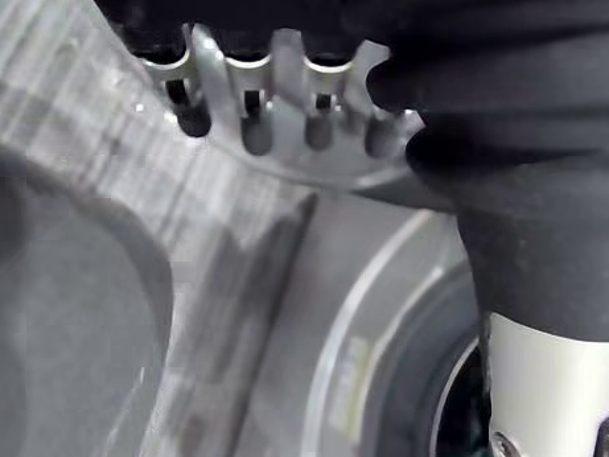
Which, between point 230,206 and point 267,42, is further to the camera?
point 230,206

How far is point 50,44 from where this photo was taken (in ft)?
1.77

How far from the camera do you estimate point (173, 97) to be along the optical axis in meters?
0.16

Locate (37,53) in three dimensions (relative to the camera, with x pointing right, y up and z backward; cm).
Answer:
(-36.0, 23.5, -53.1)

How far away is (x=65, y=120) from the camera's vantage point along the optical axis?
538mm

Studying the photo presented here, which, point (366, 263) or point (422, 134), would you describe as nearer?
point (422, 134)

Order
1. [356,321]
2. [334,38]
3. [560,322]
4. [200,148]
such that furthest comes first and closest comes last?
[200,148] > [356,321] > [334,38] > [560,322]

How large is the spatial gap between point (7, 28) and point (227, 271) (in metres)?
0.44

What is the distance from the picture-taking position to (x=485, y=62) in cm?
4.8

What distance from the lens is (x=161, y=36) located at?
0.348ft

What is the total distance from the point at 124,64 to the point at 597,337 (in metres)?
0.65

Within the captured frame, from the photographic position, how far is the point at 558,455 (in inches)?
3.77

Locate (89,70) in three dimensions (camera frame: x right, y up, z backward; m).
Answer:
(-0.303, 0.221, -0.557)

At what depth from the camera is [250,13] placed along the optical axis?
85 millimetres

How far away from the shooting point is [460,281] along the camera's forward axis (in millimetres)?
356

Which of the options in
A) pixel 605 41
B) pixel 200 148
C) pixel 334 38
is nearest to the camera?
pixel 605 41

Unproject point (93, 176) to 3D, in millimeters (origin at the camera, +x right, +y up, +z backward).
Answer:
(-293, 72, -546)

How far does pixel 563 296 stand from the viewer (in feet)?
0.21

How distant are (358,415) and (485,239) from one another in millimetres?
371

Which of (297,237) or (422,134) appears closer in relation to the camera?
(422,134)

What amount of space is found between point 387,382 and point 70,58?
0.58 m

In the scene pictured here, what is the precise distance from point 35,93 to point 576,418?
64.5 cm

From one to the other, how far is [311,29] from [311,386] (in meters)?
0.44
